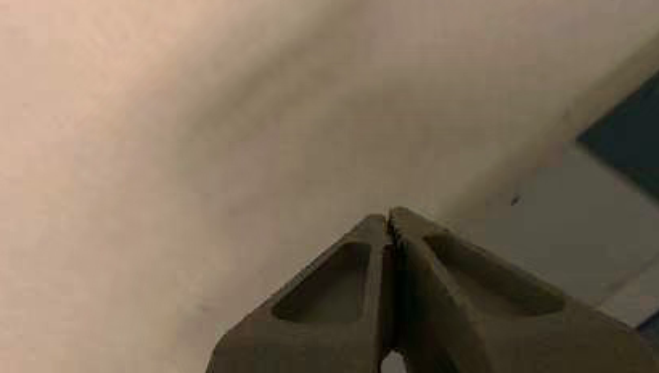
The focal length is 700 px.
1. the point at [437, 275] vs the point at [516, 37], which is further away
The point at [516, 37].
2. Please report the distance between the lens and the point at [278, 266]. No need to be exact.
Approximately 236 millimeters.
3. From this vantage point, how far off is the point at [208, 267]? No need to be exact.
Approximately 236 millimeters.
